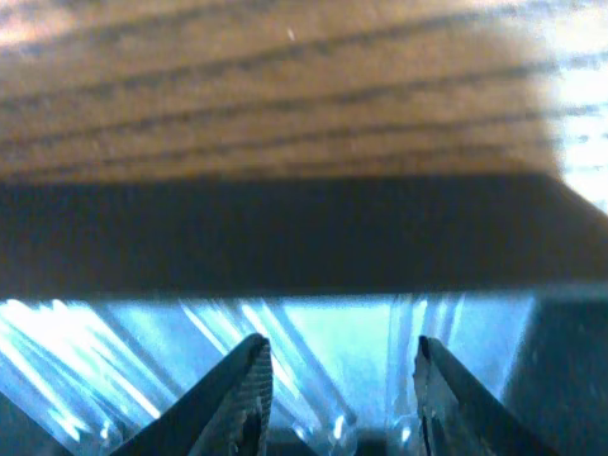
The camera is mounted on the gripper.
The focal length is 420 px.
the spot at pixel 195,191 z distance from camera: 0.094m
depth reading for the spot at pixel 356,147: 0.087m
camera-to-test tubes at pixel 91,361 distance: 0.139m
